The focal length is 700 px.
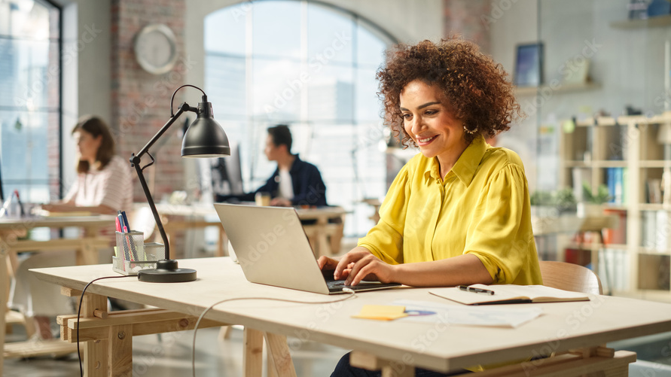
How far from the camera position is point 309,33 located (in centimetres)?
818

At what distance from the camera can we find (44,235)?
20.6 feet

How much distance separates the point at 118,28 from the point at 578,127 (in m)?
4.28

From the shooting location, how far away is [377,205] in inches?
258

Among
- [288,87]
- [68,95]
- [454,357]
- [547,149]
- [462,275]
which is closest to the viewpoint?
[454,357]

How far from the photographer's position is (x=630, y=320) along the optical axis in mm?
1267

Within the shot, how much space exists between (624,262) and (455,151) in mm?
2367

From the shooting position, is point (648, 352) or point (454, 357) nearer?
point (454, 357)

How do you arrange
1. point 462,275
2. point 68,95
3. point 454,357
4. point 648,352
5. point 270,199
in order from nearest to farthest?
1. point 454,357
2. point 462,275
3. point 648,352
4. point 270,199
5. point 68,95

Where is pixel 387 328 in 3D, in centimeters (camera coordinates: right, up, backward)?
(9, -23, -117)

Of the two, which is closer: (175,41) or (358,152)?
(175,41)

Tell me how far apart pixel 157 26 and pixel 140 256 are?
16.7ft

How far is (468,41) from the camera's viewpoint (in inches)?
81.5

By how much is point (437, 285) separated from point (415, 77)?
0.63 m

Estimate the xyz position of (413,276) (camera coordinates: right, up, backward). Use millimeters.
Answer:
(179, -203, -1608)

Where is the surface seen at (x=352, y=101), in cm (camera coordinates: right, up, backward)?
(21, 108, -861)

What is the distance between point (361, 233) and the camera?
28.4 ft

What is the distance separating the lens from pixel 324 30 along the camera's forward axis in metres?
8.28

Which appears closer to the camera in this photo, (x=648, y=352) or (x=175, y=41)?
(x=648, y=352)

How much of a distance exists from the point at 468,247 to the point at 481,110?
45cm

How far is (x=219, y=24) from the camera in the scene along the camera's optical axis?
295 inches

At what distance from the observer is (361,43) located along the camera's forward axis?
8639 millimetres

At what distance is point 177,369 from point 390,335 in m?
2.79
